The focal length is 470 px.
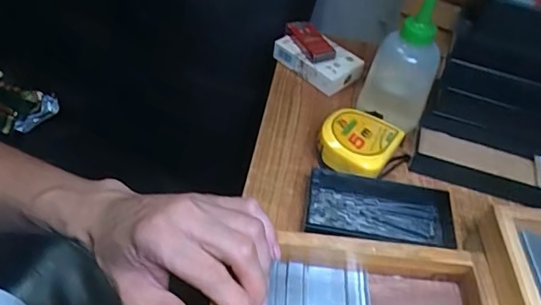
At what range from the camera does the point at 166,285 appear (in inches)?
12.28

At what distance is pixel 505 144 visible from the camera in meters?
0.481

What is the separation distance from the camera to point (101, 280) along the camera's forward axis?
71.9 cm

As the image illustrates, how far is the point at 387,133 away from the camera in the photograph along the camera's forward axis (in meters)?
0.443

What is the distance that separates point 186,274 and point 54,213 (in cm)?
13.8

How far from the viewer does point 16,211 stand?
379 millimetres

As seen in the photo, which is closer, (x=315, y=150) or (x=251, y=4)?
(x=315, y=150)

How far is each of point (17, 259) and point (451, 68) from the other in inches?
26.38

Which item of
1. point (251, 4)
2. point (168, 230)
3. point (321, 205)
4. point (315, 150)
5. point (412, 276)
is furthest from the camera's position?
point (251, 4)

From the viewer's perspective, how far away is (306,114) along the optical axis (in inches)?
20.02

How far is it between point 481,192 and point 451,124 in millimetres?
79

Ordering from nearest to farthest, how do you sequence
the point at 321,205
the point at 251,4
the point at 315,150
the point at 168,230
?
the point at 168,230
the point at 321,205
the point at 315,150
the point at 251,4

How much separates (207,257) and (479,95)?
31.4cm

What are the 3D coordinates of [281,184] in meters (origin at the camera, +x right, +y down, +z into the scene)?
(0.010, 0.029, 0.432)

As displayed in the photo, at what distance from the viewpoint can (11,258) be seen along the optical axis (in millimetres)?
723

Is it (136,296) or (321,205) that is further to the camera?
(321,205)

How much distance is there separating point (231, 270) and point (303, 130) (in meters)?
0.217

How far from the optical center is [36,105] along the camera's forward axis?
37.33 inches

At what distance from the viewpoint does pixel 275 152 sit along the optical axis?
0.456 metres

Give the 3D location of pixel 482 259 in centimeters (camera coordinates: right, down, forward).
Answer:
(15.9, 8.0, 35.3)

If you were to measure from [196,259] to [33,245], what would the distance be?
1.778ft

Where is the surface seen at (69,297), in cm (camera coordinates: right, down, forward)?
(-30.3, 21.9, 71.2)

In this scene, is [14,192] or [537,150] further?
[537,150]
